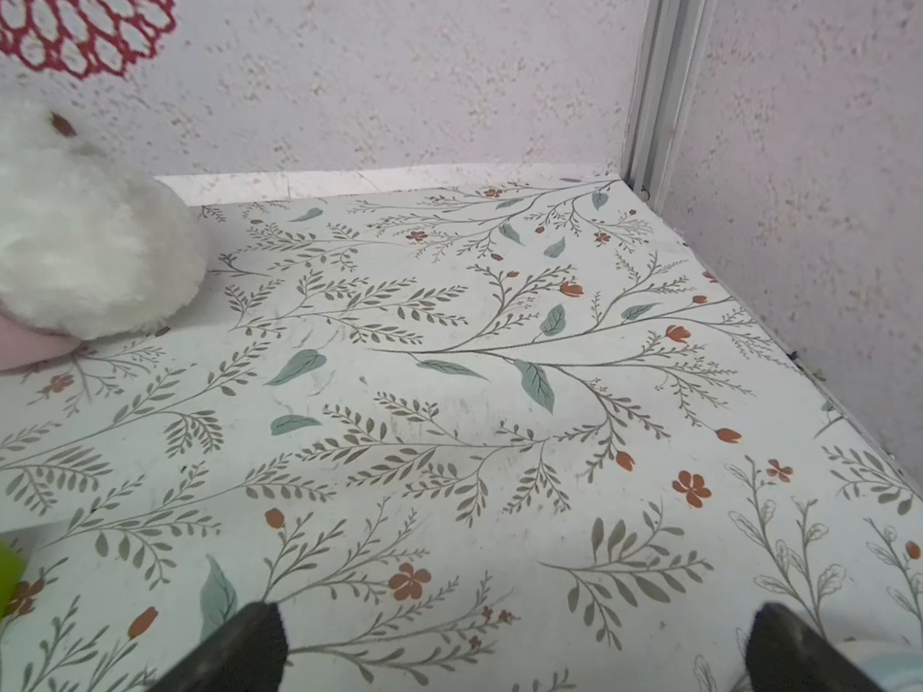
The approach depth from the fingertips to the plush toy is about 13.4 cm.
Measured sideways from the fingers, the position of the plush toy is 21.3 cm left.
